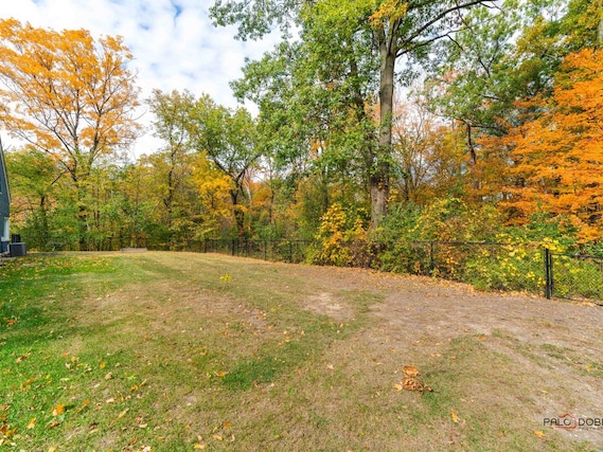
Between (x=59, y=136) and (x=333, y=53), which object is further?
(x=59, y=136)

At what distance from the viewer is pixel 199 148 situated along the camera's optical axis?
20.5m

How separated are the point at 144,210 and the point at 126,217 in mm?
1376

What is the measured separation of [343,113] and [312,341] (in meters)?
9.15

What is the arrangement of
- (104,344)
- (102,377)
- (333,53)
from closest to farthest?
(102,377), (104,344), (333,53)

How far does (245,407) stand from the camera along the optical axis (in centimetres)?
264

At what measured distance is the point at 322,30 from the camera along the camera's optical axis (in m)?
9.16

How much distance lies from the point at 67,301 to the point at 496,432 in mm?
7191

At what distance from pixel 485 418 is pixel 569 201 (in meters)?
9.72

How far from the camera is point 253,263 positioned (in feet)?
44.2

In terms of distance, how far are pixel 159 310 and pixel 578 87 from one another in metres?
13.2

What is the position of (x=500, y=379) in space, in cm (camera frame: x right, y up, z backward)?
(222, -171, -295)

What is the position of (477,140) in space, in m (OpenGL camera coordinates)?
(8.91, 4.34, -13.43)

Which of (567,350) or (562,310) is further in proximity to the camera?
(562,310)

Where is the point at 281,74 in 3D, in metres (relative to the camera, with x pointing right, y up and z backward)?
(-0.80, 6.10, -10.84)

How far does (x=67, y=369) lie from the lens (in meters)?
3.24

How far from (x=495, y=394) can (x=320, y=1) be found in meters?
11.6

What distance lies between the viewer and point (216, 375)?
316 centimetres

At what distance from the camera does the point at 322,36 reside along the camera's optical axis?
9490 millimetres

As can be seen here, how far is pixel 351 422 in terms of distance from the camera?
7.94ft

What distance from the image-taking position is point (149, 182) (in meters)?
21.1

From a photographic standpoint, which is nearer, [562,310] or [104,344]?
[104,344]

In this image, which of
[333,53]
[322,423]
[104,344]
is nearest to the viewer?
[322,423]
